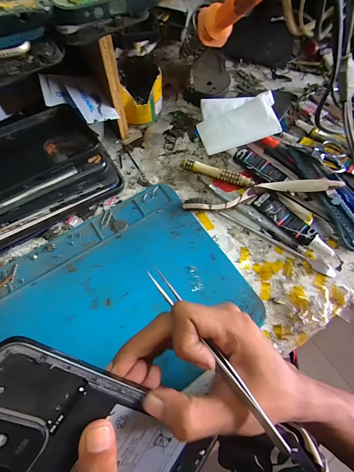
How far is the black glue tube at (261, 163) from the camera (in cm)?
32.4
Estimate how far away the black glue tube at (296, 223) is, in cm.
29.7
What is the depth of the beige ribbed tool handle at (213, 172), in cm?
32.6
